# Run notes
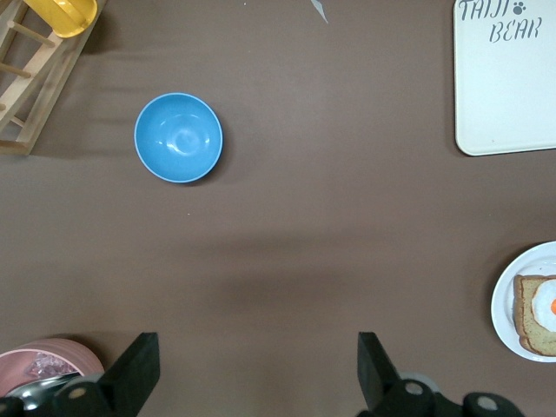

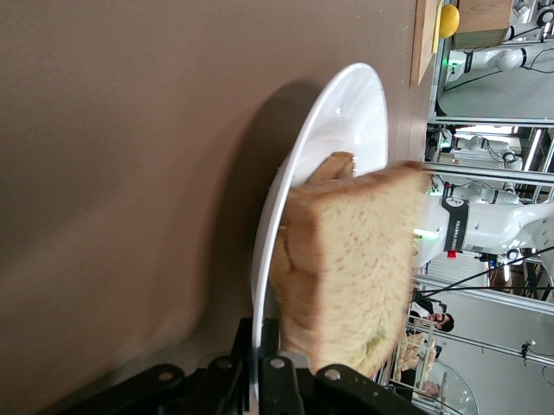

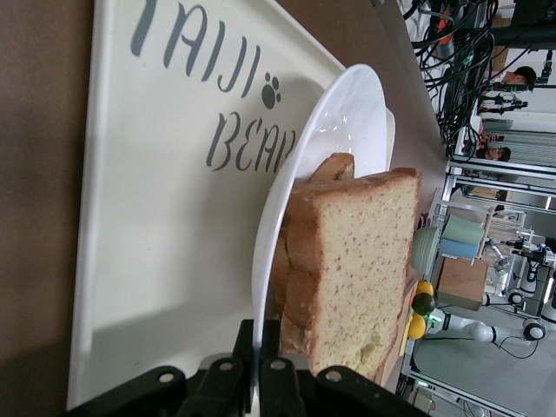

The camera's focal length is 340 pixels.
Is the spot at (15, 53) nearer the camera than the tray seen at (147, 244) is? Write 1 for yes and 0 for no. 1
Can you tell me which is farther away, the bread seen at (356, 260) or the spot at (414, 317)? spot at (414, 317)
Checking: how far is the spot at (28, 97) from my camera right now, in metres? 0.097
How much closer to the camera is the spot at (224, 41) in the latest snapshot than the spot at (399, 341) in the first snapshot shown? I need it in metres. 0.458
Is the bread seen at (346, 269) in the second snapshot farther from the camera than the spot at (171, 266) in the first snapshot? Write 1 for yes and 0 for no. 0
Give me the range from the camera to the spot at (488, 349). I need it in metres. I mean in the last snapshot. 2.306
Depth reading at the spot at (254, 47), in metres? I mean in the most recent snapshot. 0.175
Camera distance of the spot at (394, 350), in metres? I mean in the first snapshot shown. 0.618
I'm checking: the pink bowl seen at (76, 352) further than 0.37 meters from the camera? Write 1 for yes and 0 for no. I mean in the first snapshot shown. 1
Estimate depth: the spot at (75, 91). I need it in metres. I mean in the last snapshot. 0.108
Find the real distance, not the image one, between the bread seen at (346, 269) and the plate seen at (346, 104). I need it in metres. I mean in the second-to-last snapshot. 0.106
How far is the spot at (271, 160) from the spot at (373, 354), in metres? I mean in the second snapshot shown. 0.141
